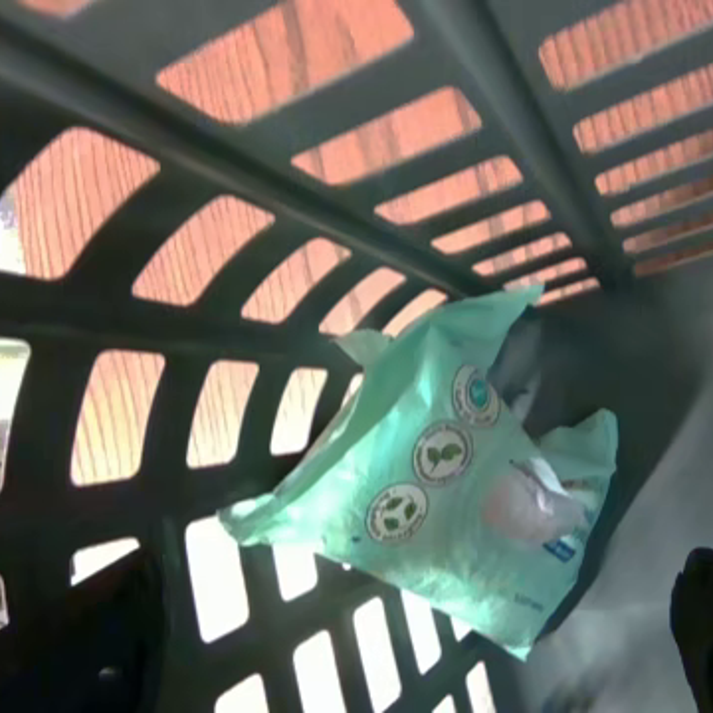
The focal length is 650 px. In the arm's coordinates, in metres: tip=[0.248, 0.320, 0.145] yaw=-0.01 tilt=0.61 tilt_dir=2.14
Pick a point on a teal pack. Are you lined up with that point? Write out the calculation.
Teal pack: pixel (424, 496)
Spot straight below the gripper: (492, 522)
Offset right in the picture ≈ -0.010 m
Offset up in the picture ≈ 0.007 m
Picture right, in the arm's axes = (cos(yaw), sin(yaw)) = (cos(-0.01), sin(-0.01)) = (1.000, -0.010)
Picture up, in the arm's axes = (-sin(yaw), cos(yaw)) = (0.010, 1.000)
Move = offset right * picture right + offset up * picture up = -0.010 * (1.000, -0.010) + 0.007 * (0.010, 1.000) = (-0.010, 0.007) m
New position = tip + move = (0.248, 0.320) + (-0.010, 0.007) = (0.238, 0.327) m
Distance to move = sqrt((-0.010)^2 + 0.007^2) = 0.012 m
Lined up (within 0.02 m)? 0.012 < 0.02, so yes
